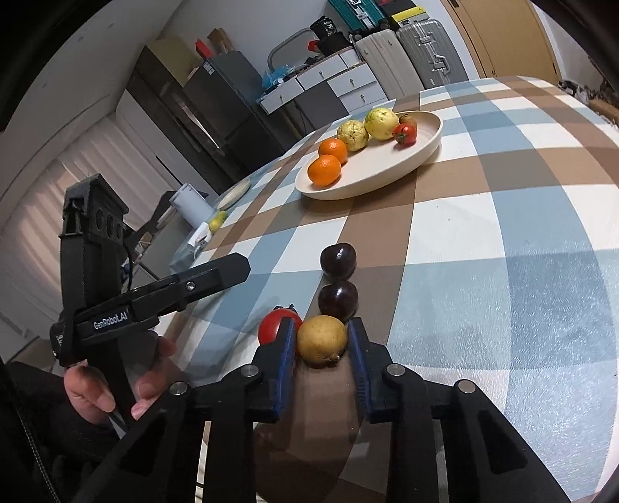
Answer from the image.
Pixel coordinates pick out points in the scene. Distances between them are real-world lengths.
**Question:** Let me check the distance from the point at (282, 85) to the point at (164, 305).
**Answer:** 2355 millimetres

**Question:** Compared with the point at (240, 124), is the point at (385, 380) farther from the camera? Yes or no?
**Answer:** no

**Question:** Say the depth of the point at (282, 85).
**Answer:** 1708 millimetres

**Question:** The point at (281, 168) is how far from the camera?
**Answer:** 522 millimetres

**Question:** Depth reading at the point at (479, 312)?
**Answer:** 101 millimetres

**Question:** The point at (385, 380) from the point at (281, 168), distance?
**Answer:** 536 millimetres

